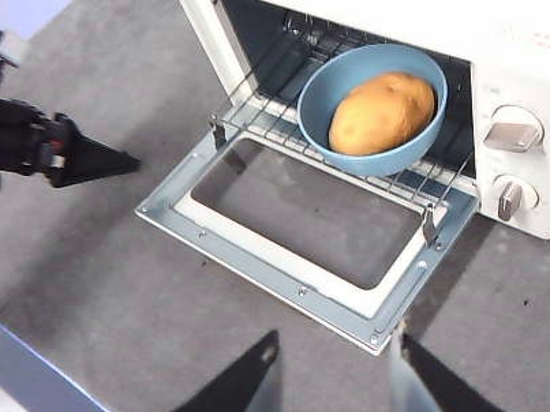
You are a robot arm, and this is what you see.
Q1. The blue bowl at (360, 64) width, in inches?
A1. 4.5 inches.

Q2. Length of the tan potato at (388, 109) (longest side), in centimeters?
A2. 8.9 centimeters.

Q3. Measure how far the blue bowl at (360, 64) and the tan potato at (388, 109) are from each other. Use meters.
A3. 0.062 meters.

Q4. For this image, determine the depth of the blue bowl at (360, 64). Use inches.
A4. 20.1 inches.

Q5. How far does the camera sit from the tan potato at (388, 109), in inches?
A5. 18.6 inches.

